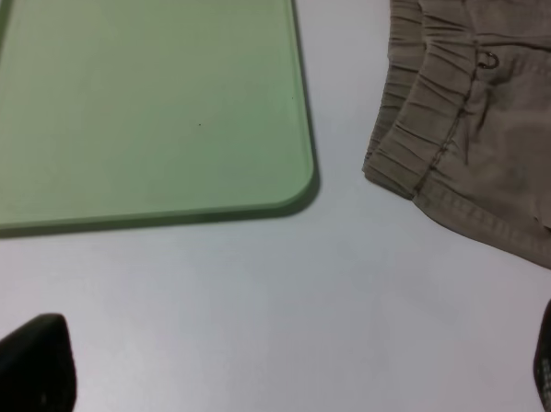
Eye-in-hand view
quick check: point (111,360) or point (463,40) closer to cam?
Point (111,360)

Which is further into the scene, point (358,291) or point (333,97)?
Point (333,97)

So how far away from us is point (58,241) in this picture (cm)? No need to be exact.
40 cm

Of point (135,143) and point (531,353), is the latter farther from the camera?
No

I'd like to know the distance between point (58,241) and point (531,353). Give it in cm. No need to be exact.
33 cm

